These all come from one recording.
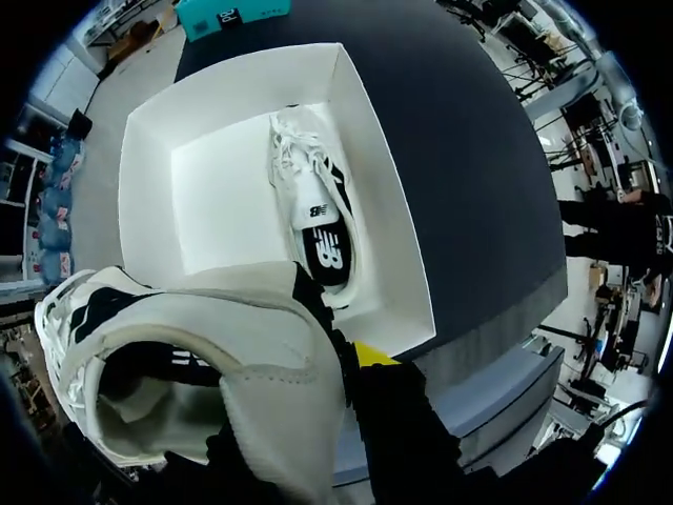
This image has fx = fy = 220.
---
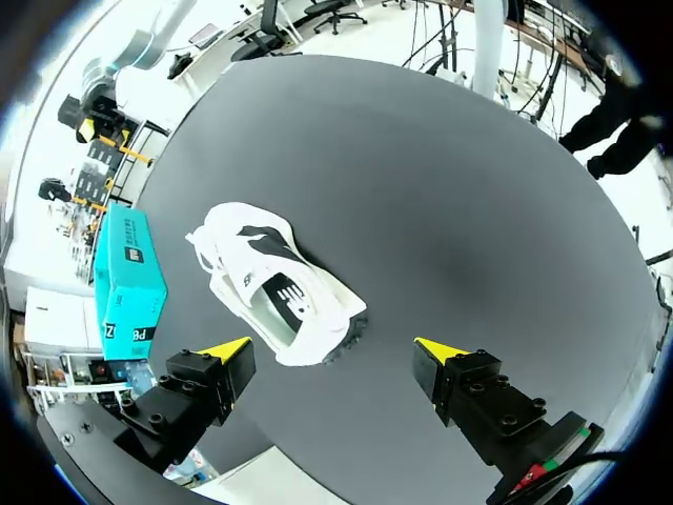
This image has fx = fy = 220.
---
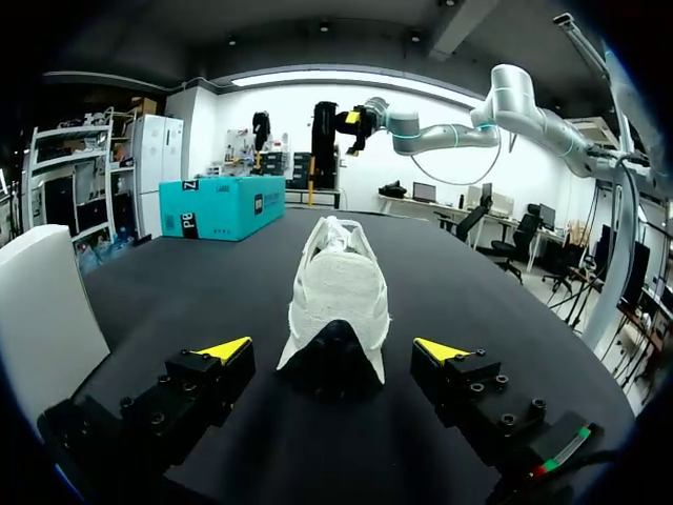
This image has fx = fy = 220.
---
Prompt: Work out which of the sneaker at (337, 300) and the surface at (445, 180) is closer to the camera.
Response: sneaker at (337, 300)

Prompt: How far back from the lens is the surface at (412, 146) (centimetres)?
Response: 66.2

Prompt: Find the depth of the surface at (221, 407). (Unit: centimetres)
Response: 6.0

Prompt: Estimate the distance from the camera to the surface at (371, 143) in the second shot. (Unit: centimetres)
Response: 29.1

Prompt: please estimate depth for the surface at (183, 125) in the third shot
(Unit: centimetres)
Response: 243.7

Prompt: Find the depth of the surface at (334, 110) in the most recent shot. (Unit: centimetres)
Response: 208.0

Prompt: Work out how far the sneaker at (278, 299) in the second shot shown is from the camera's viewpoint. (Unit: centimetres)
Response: 25.1

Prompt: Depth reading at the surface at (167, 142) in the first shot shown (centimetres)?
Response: 26.2

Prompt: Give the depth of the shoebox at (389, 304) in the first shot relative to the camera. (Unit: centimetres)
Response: 32.8

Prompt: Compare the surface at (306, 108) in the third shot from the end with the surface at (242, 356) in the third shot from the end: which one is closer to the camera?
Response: surface at (242, 356) in the third shot from the end

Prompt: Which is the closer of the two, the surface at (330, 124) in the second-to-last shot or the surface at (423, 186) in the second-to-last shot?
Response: surface at (423, 186) in the second-to-last shot

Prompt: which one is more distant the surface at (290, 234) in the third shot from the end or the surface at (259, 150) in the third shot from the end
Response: surface at (259, 150) in the third shot from the end

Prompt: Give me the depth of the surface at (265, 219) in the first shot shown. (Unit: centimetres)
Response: 31.6

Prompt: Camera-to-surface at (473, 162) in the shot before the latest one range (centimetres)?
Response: 23.4

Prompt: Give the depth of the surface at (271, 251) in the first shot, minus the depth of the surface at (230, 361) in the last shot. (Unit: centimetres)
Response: 24.2

